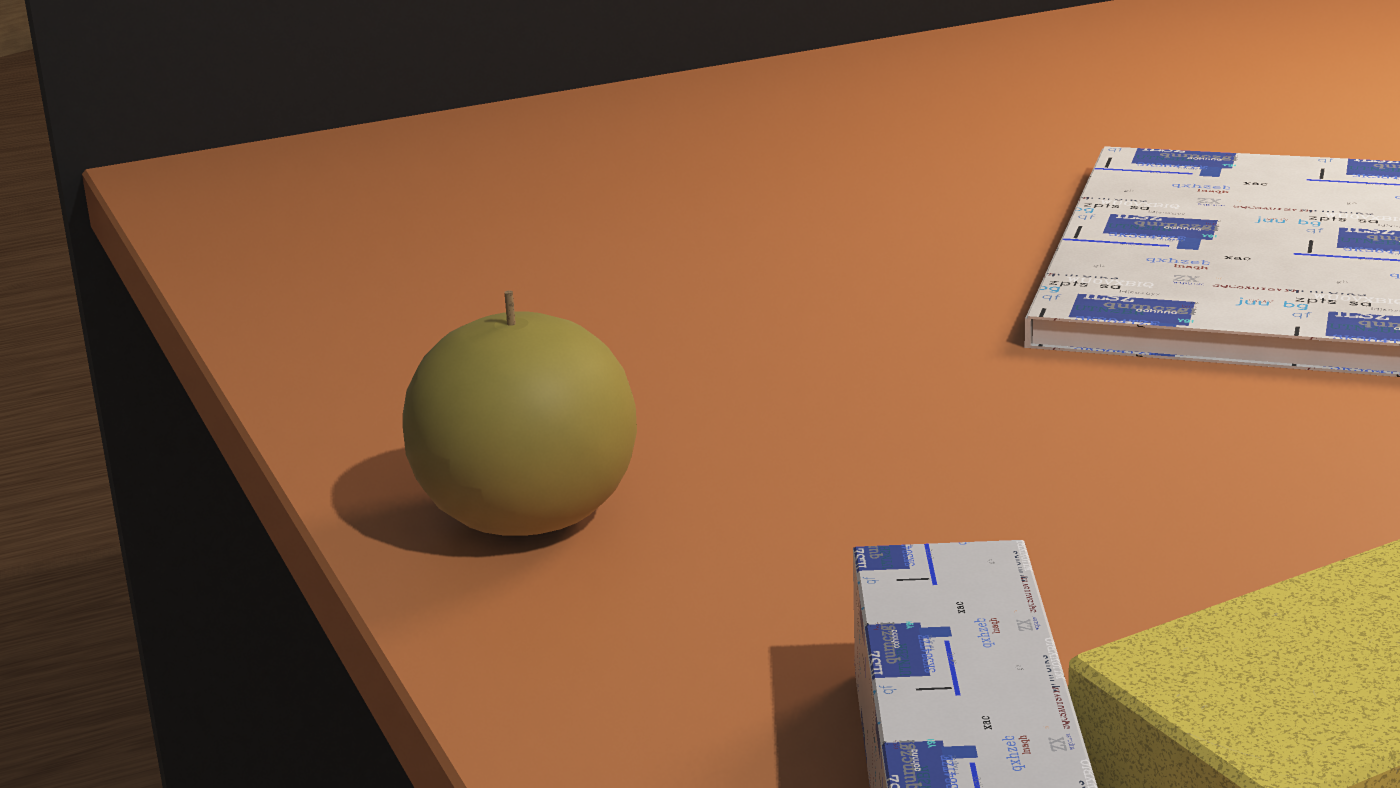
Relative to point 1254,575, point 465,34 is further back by 0.451 meters.
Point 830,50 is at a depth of 1.143 meters.
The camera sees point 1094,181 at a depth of 0.893 meters.
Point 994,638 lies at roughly 0.512 meters from the camera.
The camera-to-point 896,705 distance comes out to 0.487 meters.
